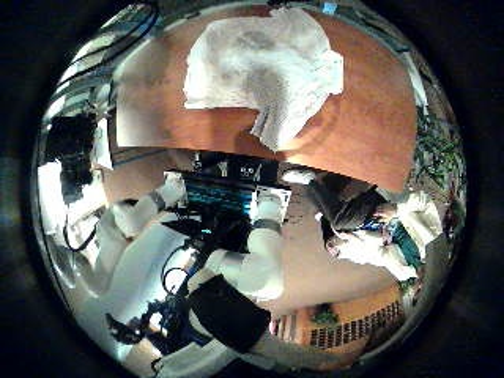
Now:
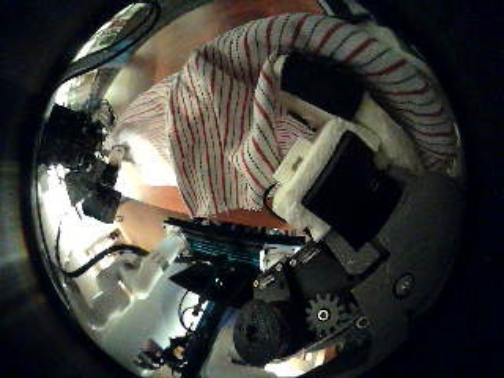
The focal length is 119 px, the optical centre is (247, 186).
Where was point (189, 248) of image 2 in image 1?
[186, 198]
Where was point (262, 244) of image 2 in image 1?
[254, 187]
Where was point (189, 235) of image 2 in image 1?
[189, 181]
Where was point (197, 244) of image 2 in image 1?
[194, 193]
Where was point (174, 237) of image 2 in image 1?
[174, 184]
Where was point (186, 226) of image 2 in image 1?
[187, 174]
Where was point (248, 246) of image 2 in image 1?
[241, 188]
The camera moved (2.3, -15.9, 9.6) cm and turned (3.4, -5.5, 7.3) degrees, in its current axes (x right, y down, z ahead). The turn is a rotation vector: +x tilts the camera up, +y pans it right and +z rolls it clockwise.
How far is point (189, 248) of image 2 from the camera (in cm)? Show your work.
Same point in image 1: (186, 198)
Lens distortion: too large to triangulate
Estimated depth ≈ 47.4 cm
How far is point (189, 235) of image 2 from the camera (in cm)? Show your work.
Same point in image 1: (189, 181)
Lens distortion: too large to triangulate
Estimated depth ≈ 43.8 cm
